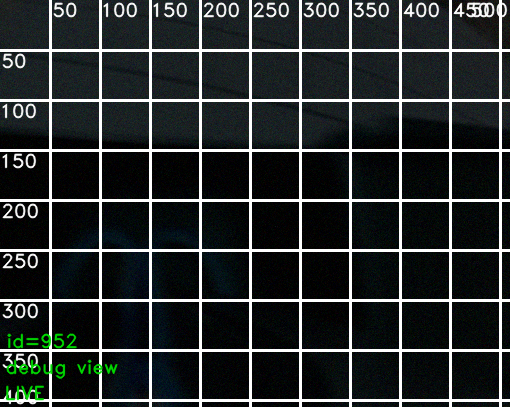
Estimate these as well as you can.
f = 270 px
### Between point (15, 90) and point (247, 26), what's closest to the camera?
point (15, 90)

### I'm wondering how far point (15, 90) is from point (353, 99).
I'd say 22.5 cm.

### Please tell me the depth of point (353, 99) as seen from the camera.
Somewhere near 19.6 cm.

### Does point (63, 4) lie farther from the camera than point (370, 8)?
no

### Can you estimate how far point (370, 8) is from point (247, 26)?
That's roughly 14.9 cm.

